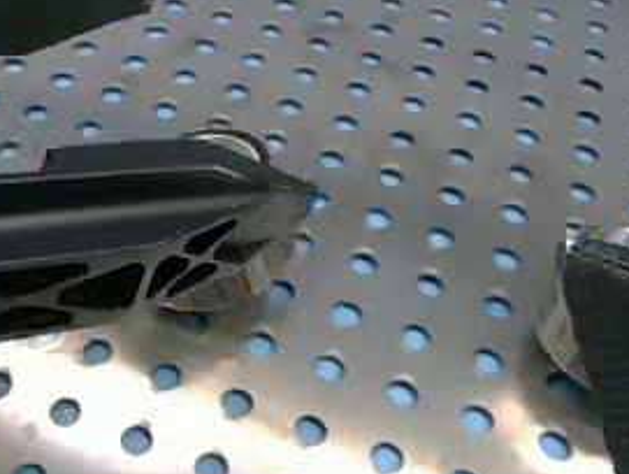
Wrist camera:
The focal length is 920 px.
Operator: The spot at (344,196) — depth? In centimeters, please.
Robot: 24.7
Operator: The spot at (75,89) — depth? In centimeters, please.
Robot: 25.5
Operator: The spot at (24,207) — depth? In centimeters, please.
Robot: 11.6
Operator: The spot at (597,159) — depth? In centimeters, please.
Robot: 27.7
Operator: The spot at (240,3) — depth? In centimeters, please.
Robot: 29.6
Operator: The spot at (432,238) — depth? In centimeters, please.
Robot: 24.5
